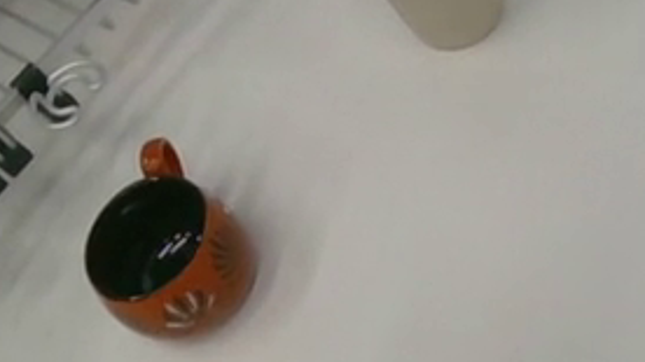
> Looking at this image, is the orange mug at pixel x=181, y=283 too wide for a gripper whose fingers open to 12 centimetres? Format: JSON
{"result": false}
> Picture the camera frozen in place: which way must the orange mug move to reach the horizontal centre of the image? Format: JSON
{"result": "right"}
